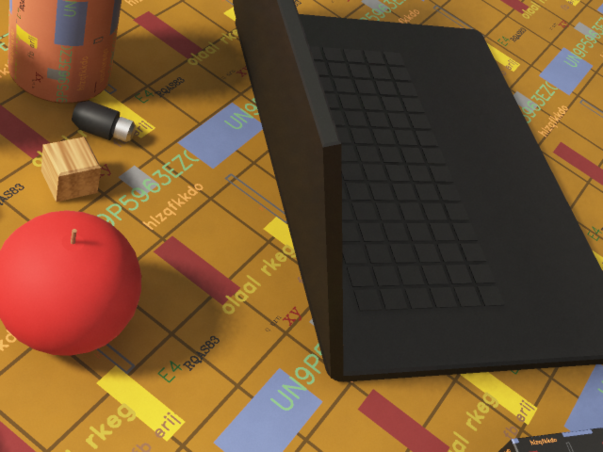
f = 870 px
Pixel (520, 32) — depth (inches)? Number only.
33.9
How far back from the lens is the laptop at (417, 200) (inches)? Number only.
25.7
How far into the scene is the cube at (71, 169), counting from the camera (inches)? Number only.
22.0
